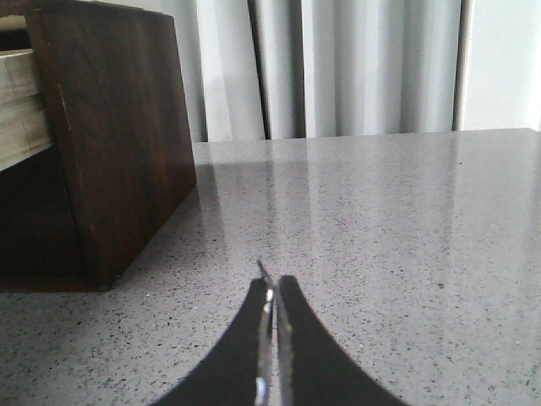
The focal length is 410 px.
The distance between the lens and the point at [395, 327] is 0.257 m.
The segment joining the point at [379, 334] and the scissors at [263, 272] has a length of 0.107 m.
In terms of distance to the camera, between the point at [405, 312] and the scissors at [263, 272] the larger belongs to the scissors at [263, 272].
